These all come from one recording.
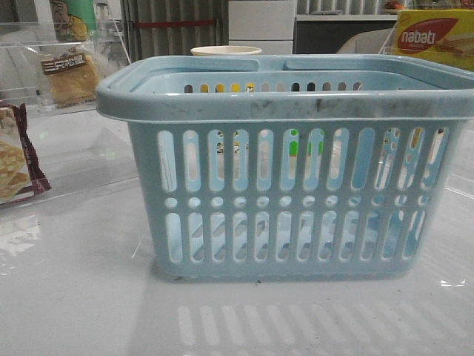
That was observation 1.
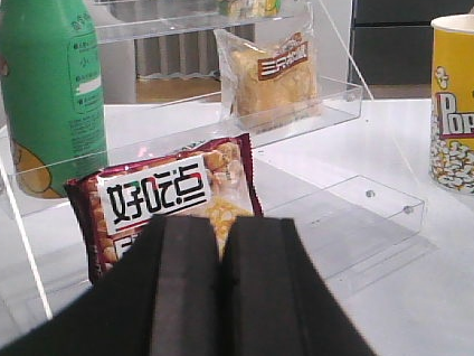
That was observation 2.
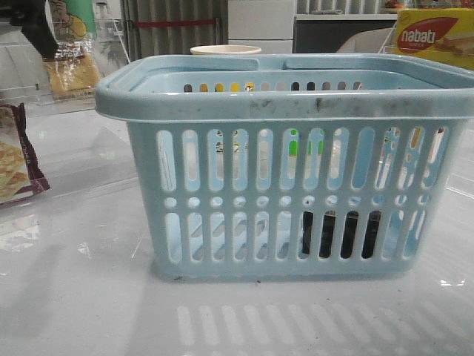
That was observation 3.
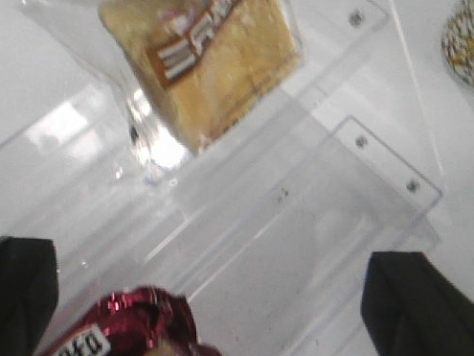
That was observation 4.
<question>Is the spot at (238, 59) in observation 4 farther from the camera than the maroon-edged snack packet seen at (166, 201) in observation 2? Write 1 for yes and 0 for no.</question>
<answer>0</answer>
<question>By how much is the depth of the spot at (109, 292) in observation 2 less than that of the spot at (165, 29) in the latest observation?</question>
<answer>93mm</answer>
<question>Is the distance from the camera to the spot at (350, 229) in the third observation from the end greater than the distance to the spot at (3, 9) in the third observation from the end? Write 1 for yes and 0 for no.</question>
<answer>1</answer>
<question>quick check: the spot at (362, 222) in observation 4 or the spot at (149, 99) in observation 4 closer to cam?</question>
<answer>the spot at (149, 99) in observation 4</answer>
